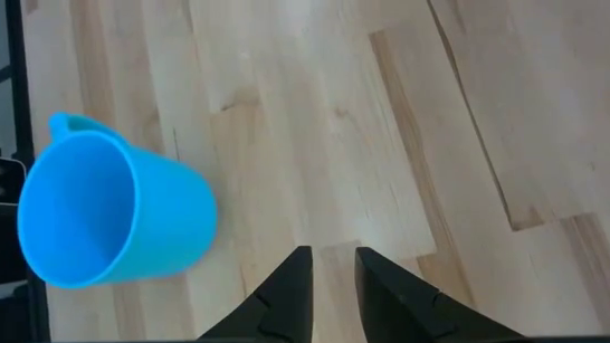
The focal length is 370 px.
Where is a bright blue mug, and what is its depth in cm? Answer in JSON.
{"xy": [108, 218], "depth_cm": 25.4}
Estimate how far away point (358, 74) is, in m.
0.25
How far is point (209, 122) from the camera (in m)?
0.28
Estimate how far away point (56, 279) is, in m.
0.19
